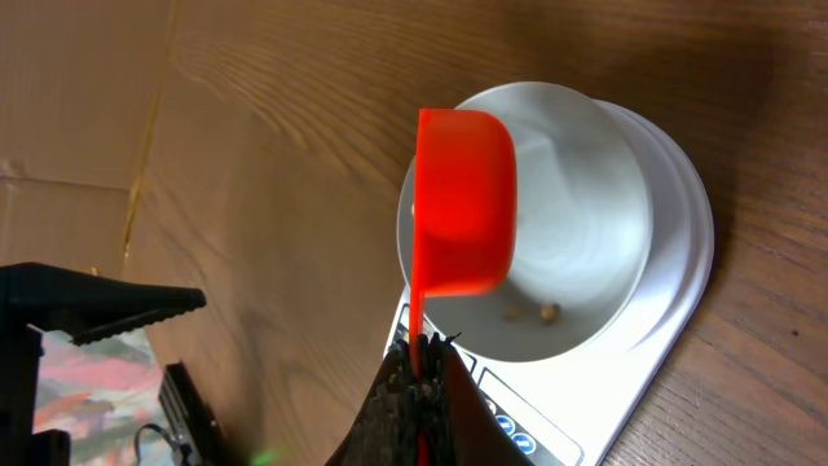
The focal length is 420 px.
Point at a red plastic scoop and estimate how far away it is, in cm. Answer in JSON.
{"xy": [467, 170], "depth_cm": 10.5}
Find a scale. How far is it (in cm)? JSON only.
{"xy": [562, 399], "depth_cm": 22.0}
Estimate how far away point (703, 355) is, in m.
0.197
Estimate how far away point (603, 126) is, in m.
0.158
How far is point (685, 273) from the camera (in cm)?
17.5
